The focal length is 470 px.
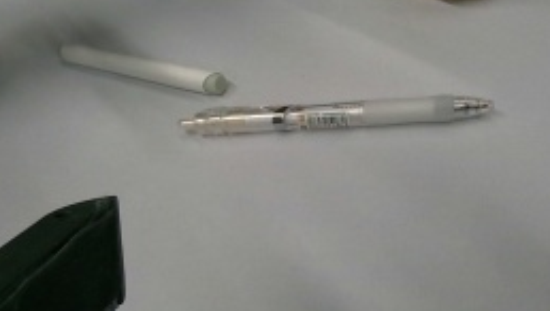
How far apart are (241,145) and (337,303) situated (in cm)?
9.5

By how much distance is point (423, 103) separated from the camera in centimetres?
19.7

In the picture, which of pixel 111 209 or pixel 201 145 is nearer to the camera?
pixel 111 209

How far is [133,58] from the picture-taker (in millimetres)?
288

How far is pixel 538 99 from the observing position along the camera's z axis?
18.8 cm

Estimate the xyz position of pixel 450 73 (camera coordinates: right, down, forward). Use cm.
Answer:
(8.2, -3.8, 21.3)

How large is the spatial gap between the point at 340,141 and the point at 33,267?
0.164 meters

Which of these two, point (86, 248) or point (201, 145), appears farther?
point (201, 145)

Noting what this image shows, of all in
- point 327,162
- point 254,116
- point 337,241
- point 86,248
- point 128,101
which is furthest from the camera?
point 128,101

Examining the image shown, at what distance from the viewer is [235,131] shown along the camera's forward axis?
231mm

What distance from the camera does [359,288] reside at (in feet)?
0.528

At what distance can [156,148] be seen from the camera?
0.803 feet

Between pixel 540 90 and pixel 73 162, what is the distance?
234mm

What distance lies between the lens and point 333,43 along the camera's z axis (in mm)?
254

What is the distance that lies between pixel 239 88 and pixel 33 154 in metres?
0.129

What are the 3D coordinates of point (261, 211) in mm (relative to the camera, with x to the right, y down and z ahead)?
(-6, 24, 197)

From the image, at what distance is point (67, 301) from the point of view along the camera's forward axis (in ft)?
0.202
